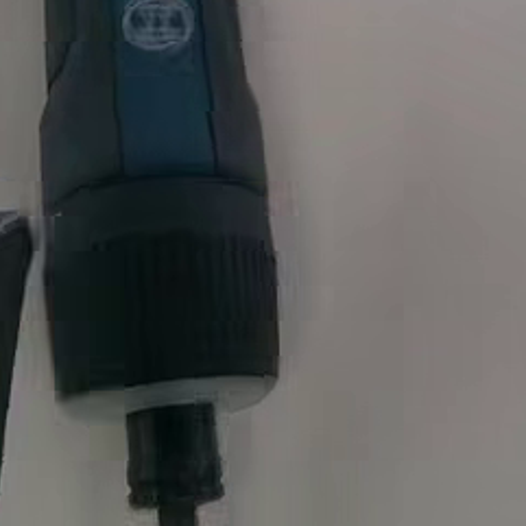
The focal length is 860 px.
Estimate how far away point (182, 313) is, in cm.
13.2
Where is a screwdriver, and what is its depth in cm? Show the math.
Position in the image: (138, 57)
Edges: (42, 111), (255, 102)
Size in pixels = √((255 − 42)² + (111 − 102)²) = 213 px
True size ≈ 3.7 cm
Distance = focal length × true size / size in pixels = 860 × 3.7 / 213 = 14.9 cm
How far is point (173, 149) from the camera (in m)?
0.14
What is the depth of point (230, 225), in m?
0.14
